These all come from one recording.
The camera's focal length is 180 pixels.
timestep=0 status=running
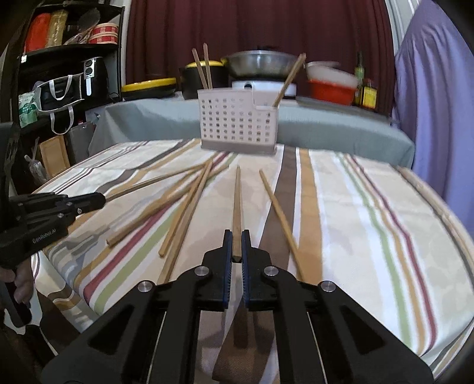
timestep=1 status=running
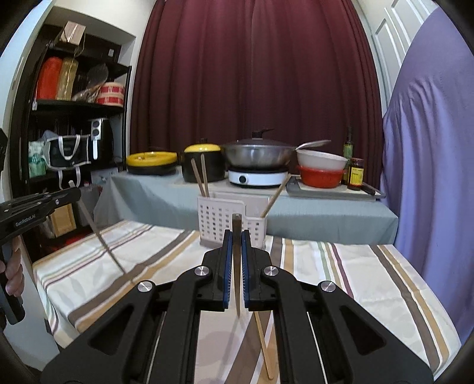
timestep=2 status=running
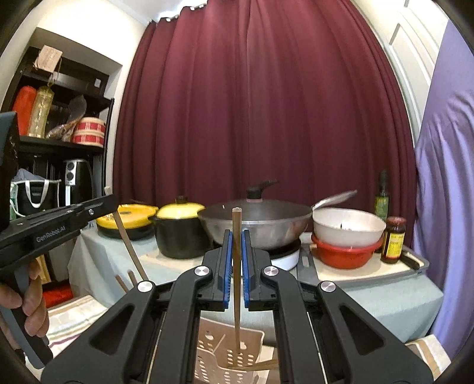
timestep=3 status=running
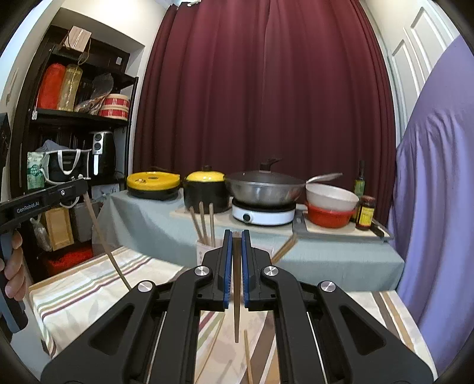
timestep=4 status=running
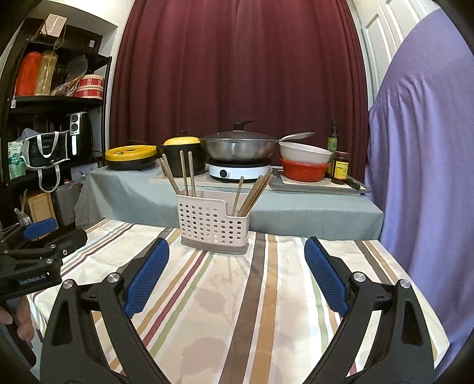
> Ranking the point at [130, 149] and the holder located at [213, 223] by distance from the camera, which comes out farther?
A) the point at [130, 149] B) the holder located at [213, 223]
A
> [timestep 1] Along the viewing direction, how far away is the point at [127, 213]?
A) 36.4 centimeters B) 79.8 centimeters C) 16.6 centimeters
B
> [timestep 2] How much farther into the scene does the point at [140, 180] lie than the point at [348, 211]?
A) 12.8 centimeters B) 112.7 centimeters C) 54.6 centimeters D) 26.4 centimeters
C
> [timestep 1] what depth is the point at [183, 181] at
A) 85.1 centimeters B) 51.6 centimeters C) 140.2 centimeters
A
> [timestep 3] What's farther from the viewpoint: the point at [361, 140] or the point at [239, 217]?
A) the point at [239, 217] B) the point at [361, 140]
B
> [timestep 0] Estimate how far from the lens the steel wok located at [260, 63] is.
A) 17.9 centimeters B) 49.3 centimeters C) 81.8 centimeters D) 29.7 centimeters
B
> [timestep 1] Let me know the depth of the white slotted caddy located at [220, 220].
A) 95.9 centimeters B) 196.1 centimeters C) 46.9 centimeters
C
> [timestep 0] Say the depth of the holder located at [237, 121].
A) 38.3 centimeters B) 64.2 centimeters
A
